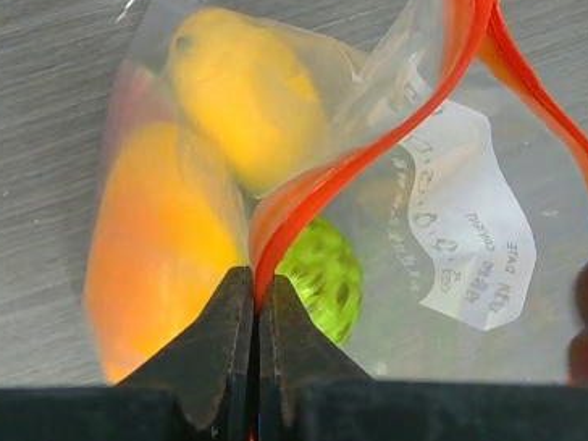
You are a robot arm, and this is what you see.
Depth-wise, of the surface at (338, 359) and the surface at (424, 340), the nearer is the surface at (338, 359).
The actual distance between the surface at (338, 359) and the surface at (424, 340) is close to 34 centimetres.
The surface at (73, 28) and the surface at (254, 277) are 26 centimetres apart.
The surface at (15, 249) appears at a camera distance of 35 centimetres.
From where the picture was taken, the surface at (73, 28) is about 34 centimetres away.
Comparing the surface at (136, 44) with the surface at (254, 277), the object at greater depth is the surface at (136, 44).
